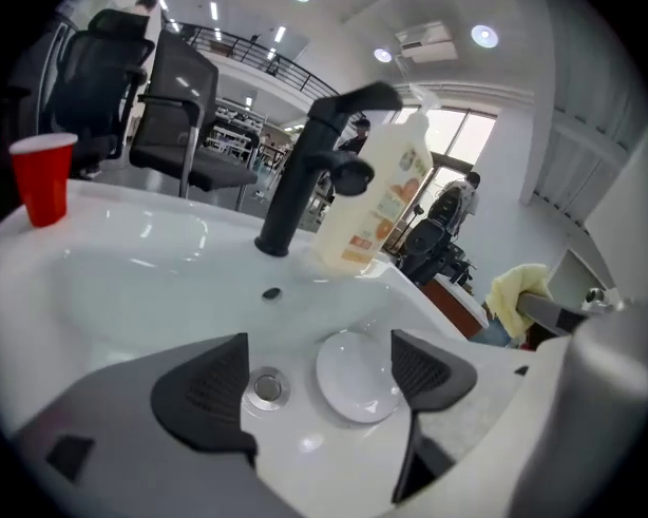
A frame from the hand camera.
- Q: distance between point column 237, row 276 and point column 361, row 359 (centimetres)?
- 23.0 cm.
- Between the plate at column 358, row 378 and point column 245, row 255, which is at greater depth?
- The plate at column 358, row 378.
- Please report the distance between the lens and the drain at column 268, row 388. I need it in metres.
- 0.169 m.
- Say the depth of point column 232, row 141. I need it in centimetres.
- 366.3 cm.
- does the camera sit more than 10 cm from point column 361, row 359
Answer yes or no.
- Yes.
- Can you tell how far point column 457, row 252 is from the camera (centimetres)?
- 205.7 cm.
